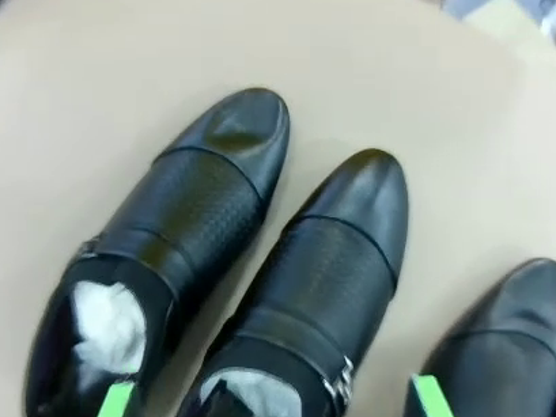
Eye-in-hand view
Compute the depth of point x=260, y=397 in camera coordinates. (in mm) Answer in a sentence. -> That's 230 mm.
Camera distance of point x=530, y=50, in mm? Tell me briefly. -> Roughly 1164 mm from the viewpoint.
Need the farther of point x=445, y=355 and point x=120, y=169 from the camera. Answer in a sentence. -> My answer is point x=120, y=169.
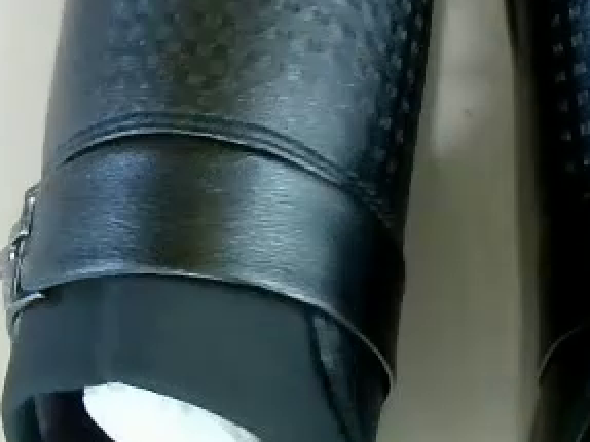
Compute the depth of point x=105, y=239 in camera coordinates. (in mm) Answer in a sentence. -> That's 108 mm.
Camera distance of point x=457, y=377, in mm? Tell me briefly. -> Roughly 210 mm from the viewpoint.
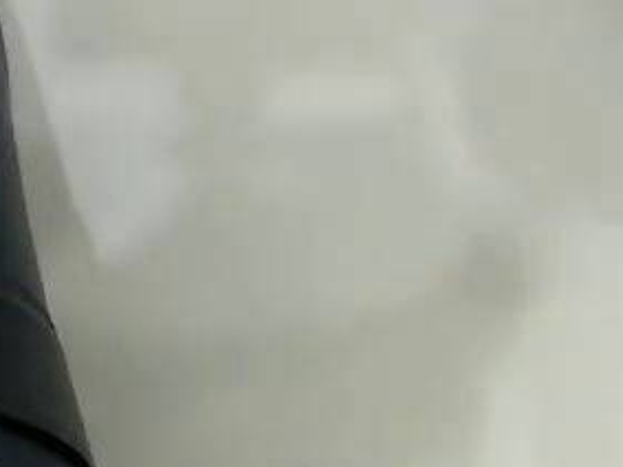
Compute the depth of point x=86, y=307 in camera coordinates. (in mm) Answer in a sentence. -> That's 184 mm.
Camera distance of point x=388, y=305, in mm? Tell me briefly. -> Roughly 200 mm from the viewpoint.
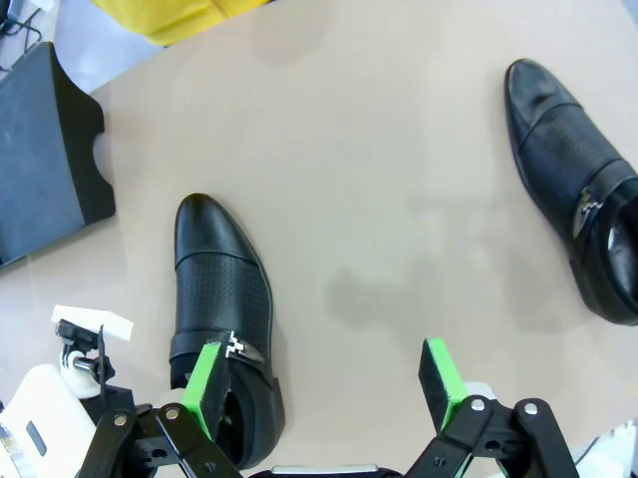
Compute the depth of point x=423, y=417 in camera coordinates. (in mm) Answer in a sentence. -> That's 331 mm.
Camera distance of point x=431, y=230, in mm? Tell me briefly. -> Roughly 331 mm from the viewpoint.
